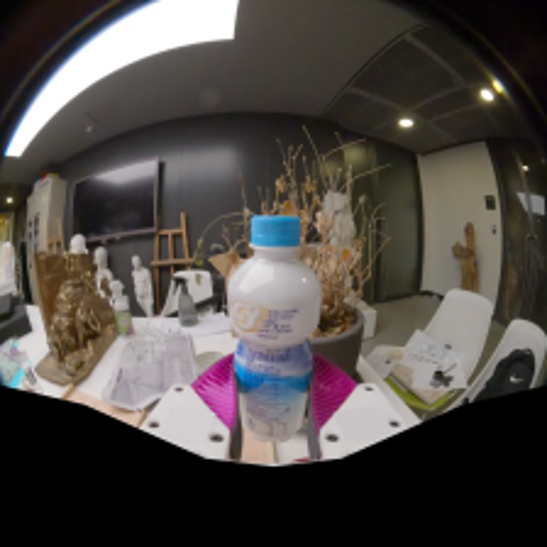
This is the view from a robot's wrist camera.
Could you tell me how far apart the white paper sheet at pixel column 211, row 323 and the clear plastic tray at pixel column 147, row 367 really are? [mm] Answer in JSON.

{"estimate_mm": 376}

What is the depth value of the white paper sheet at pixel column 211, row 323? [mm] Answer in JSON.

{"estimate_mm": 842}

